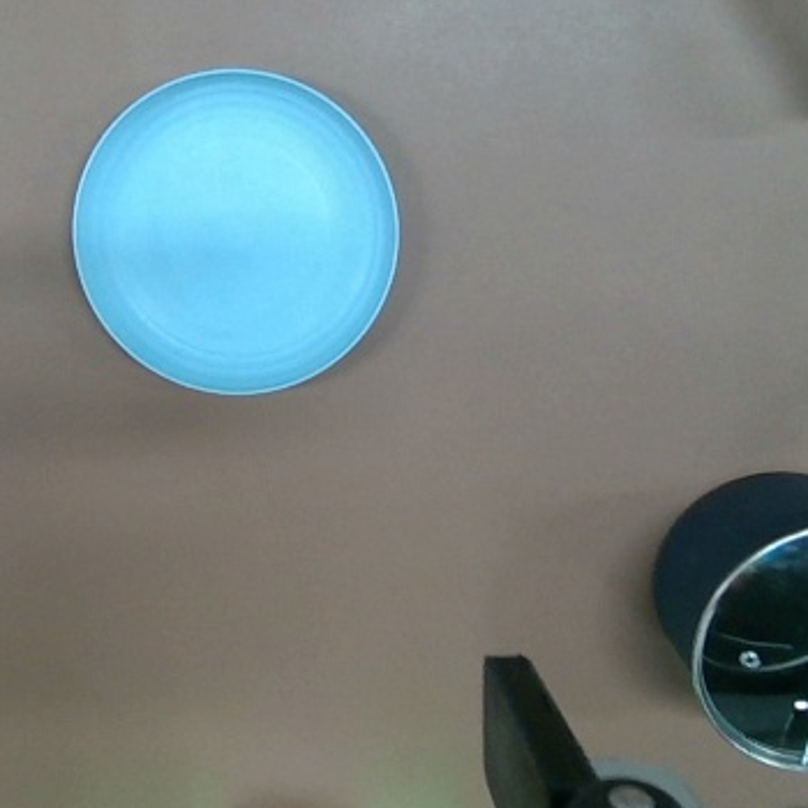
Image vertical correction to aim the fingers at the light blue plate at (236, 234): up
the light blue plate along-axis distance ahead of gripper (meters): 0.416
